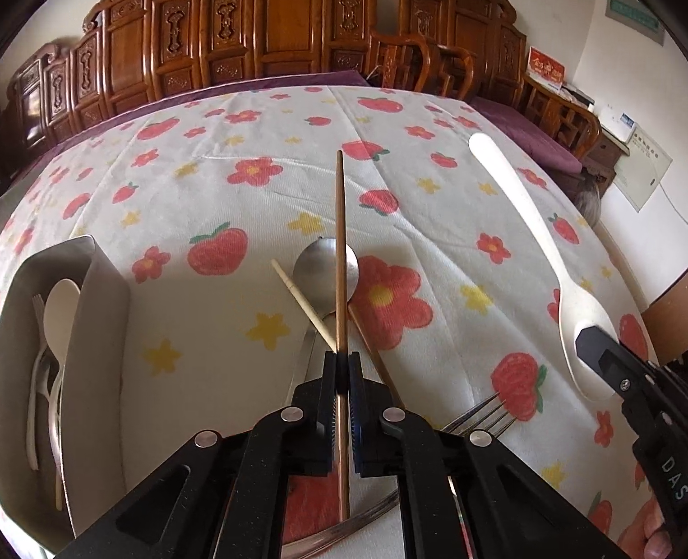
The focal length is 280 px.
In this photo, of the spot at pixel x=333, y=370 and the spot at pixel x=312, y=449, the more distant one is the spot at pixel x=333, y=370.
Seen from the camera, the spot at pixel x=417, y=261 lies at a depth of 20.4 cm.
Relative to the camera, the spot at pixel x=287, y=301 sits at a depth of 17.5 cm.
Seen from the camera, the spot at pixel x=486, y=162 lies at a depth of 12.1 cm.
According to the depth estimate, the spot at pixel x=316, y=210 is 22.7 cm from the camera.
